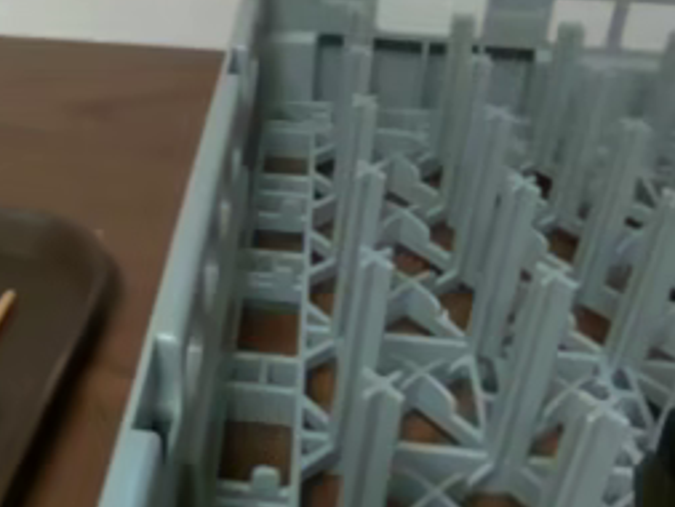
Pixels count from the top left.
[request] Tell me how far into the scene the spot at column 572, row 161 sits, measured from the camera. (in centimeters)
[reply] It's roughly 42.9 centimeters from the lens.
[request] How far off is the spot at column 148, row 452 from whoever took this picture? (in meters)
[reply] The depth is 0.183 meters.
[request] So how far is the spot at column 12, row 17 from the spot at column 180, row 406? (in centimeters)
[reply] They're about 46.2 centimeters apart.
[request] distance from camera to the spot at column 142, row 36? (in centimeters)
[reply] It's roughly 59.4 centimeters from the lens.
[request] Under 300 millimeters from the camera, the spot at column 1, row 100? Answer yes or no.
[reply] No.
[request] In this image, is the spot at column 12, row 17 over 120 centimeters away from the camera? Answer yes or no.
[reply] No.
